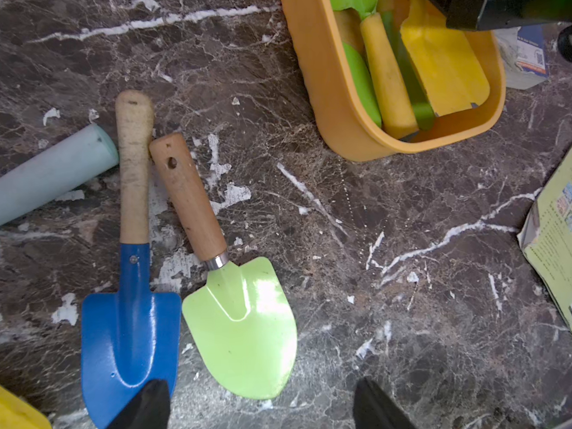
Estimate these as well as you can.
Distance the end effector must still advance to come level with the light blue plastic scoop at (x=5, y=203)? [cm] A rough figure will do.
approx. 9cm

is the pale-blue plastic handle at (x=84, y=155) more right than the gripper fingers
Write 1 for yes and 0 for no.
0

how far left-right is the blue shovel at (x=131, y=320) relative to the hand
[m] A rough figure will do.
left: 0.08m

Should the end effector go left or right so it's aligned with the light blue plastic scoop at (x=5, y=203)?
left

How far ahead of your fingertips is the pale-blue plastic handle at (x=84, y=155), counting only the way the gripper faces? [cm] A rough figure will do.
approx. 11cm

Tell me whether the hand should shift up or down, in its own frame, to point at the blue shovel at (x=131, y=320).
down

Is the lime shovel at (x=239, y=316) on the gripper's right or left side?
left

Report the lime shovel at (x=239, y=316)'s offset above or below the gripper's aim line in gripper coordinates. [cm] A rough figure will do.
down: 7cm

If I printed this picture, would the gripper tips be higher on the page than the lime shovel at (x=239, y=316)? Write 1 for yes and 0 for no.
0

